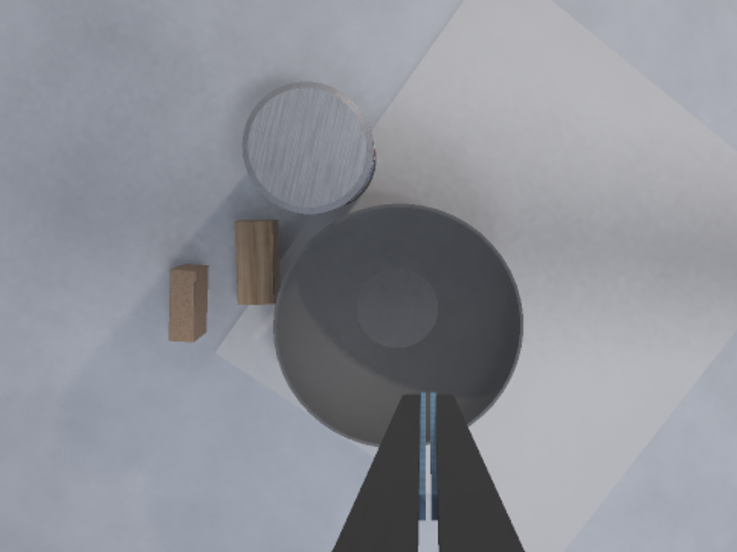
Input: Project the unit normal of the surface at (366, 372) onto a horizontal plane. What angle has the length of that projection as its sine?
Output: ~44°
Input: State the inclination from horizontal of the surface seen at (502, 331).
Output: ~67°
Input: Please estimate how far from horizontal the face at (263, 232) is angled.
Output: ~1°
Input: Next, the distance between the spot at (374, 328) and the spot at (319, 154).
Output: ~16.6 centimeters
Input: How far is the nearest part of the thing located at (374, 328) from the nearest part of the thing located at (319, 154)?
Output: ~0.6 centimeters
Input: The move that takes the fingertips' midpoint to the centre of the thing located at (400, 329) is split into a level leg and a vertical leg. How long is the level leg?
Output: ~4.0 centimeters
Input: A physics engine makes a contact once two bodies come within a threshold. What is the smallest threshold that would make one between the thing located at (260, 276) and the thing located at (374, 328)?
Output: ~2.4 centimeters
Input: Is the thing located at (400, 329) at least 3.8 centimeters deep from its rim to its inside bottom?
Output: yes
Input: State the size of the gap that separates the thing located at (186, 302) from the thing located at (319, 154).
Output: ~8.2 centimeters
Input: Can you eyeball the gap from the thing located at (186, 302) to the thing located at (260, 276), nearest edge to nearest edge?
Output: ~2.7 centimeters
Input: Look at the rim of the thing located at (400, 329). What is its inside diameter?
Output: ~15.7 centimeters
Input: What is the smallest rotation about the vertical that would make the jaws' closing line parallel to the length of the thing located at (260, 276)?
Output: ~90°
